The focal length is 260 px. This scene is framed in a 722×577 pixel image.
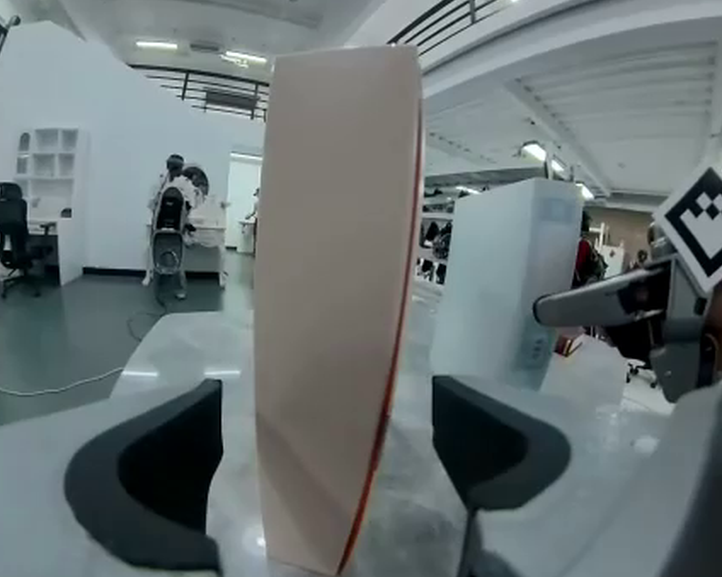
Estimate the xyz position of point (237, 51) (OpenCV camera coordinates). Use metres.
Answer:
(-3.268, -6.471, 4.771)

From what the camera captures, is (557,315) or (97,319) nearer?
(557,315)

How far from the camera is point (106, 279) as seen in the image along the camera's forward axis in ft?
7.48

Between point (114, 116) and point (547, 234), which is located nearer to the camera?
point (547, 234)

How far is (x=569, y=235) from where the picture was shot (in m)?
0.22

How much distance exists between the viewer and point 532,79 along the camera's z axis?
175.6cm

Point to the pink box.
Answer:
(331, 305)

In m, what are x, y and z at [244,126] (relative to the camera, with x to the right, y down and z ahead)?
(-2.110, -2.957, 3.839)

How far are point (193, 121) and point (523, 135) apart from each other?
4593 millimetres

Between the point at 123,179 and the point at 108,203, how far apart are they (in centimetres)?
36.5

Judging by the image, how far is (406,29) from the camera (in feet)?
7.83

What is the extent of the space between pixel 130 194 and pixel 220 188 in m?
1.19

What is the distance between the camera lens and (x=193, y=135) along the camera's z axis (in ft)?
8.24

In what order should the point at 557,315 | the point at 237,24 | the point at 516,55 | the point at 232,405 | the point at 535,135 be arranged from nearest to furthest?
the point at 557,315, the point at 232,405, the point at 516,55, the point at 535,135, the point at 237,24

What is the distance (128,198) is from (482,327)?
379.9 cm

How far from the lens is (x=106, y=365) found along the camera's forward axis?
3.740 feet

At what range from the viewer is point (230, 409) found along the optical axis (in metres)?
0.31

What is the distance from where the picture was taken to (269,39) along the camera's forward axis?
457.8 cm
